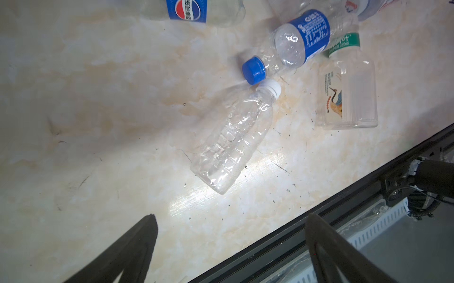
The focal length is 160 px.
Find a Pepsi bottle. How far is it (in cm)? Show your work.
Pixel: (221, 13)
Edge pixels: (140, 13), (245, 13)
Span in the image = 245 - 140 = 105 px
Actual span: about 13.7 cm
Distance from the camera = focal length * actual span / span in the image = 160 * 13.7 / 105 = 20.9 cm
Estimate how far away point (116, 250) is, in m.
0.07
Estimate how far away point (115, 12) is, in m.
0.18
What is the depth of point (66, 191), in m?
0.18
